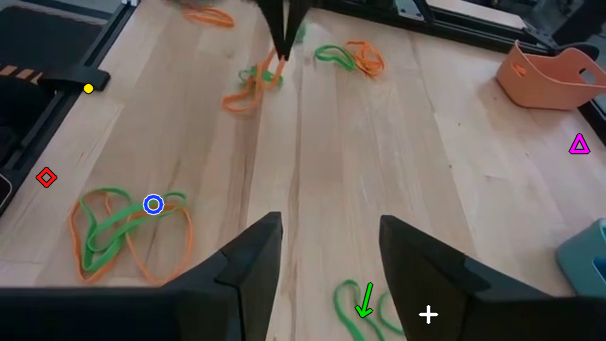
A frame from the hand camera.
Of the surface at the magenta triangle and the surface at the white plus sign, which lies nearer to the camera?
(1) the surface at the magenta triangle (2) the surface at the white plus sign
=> (2)
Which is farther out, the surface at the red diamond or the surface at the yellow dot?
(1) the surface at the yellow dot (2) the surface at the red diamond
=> (1)
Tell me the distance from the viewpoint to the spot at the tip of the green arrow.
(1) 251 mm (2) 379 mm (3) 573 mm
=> (1)
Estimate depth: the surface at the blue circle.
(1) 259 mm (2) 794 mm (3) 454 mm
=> (1)
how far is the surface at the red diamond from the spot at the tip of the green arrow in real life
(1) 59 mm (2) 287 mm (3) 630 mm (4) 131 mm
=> (2)
